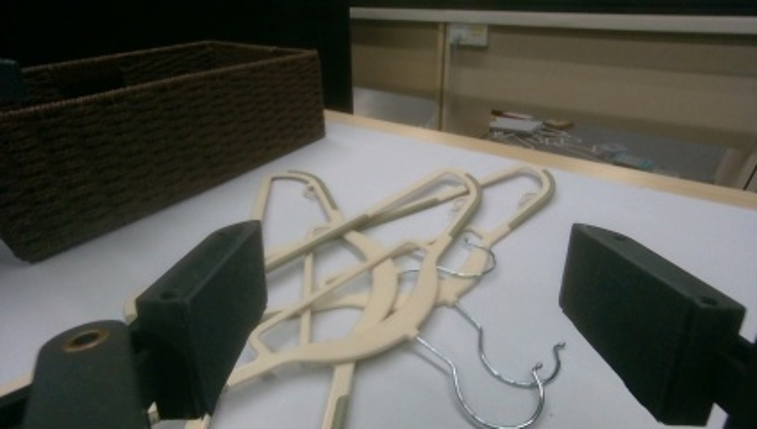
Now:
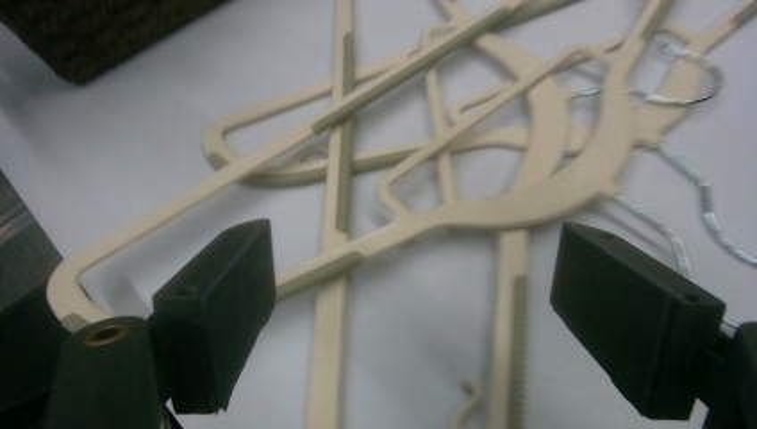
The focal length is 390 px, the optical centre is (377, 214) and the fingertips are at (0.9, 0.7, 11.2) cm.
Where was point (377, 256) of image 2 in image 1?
[240, 385]
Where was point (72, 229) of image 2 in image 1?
out of view
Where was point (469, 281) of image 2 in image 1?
[309, 405]
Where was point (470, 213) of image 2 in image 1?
[314, 352]
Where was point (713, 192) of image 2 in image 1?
[487, 334]
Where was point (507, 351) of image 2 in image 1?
out of view
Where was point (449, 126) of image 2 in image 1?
[312, 292]
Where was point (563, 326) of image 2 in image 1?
out of view
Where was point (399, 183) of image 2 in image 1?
[268, 333]
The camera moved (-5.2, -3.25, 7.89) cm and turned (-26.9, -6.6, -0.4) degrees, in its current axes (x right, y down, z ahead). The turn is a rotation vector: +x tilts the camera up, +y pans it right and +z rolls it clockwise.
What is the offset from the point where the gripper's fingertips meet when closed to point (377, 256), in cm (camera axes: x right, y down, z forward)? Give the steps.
In image 1: (240, 385)
Lens distortion: small
With the camera's turn undone = (240, 385) rotated by (26.9, 6.6, 0.4) degrees = (298, 189)
Disparity in x = 298 − 377 = -79 px
Pixels from centre = 298 − 377 = -79 px
Depth = (focal length × move right − pixels from centre × move ahead) ÷ disparity = (390 × (-5.2) − (-79) × 7.89) ÷ (-79) = (-2028 − (-623.31)) ÷ (-79) = -1404.69 ÷ (-79) = 17.8 cm
Right of the camera = (x − centre x) × depth ÷ focal length = (377 − 377) × 17.8 ÷ 390 = 0.0 cm
Down from the camera = (y − centre y) × depth ÷ focal length = (256 − 214) × 17.8 ÷ 390 = 1.9 cm
Offset = (right, down, depth) − fingertips = (0.0, 1.9, 17.8) − (0.9, 0.7, 11.2) = (-0.9, 1.2, 6.6) cm
Would closing now pinch that exact spot? no
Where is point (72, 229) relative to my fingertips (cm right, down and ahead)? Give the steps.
In image 1: out of view, so can't triangulate
Depth ≈ 20.6 cm
Right of the camera ≈ -16.3 cm
Down from the camera ≈ 0.8 cm
Offset = (right, down, depth) − fingertips = (-16.3, 0.8, 20.6) − (0.9, 0.7, 11.2) = (-17.2, 0.1, 9.4) cm
Would closing now pinch that exact spot? no
